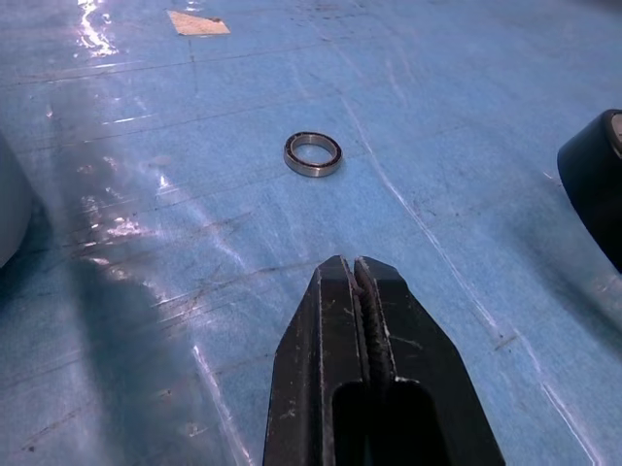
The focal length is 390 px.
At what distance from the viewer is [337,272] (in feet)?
0.291

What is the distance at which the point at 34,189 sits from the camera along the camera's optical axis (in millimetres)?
112

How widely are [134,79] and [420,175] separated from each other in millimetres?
118

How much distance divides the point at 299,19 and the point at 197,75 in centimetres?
8.1

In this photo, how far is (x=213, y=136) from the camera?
136 mm

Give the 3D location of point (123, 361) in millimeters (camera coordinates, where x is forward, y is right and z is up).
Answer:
(85, -40, -28)

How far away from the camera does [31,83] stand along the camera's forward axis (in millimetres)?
143

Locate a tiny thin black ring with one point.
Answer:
(313,152)

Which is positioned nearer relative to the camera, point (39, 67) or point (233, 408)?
point (233, 408)

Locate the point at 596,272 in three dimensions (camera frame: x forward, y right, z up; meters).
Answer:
(0.118, 0.091, -0.012)

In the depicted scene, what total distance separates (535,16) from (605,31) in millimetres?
47

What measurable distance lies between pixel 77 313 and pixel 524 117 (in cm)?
18.9

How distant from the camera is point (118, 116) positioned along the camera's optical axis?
5.40 inches

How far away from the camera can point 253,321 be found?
9.4 centimetres

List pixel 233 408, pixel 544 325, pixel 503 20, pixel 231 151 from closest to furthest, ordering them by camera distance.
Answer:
pixel 233 408, pixel 544 325, pixel 231 151, pixel 503 20

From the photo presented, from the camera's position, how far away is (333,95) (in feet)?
0.539

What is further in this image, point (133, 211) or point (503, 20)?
point (503, 20)

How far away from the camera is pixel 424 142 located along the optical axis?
5.96 inches
